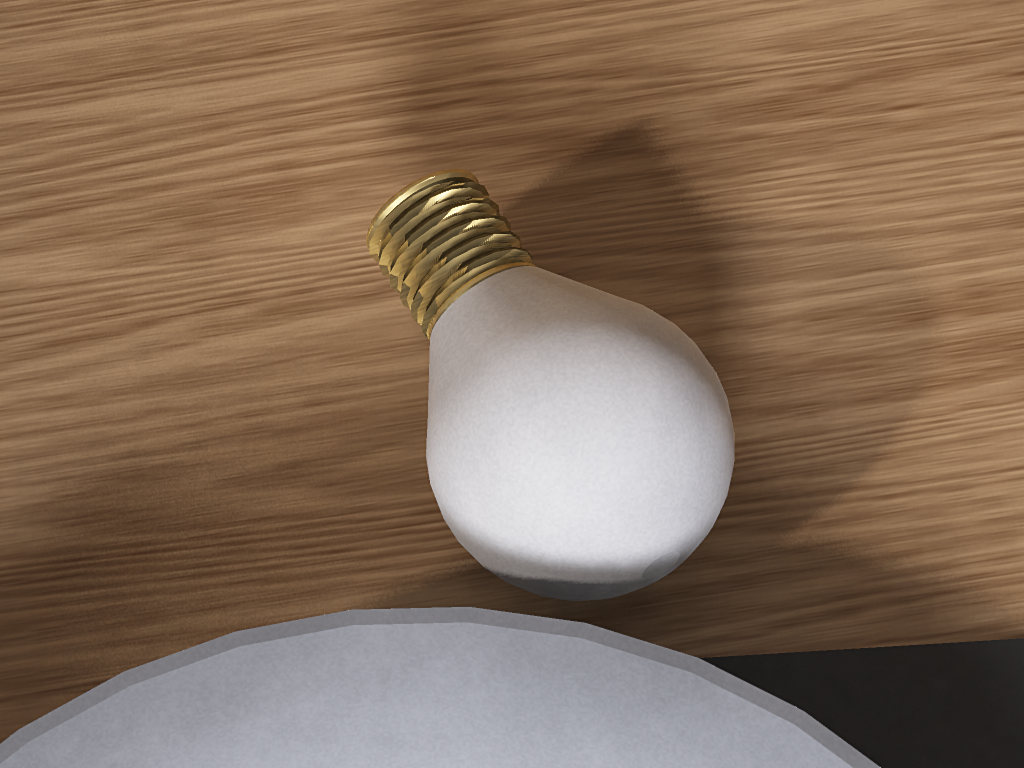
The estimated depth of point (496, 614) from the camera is 26.4 inches.
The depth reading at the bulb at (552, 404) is 26.7 inches.
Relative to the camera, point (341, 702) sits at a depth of 26.8 inches.
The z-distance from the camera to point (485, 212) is 28.5 inches.
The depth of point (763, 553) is 28.6 inches.
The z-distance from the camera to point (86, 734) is 26.3 inches.
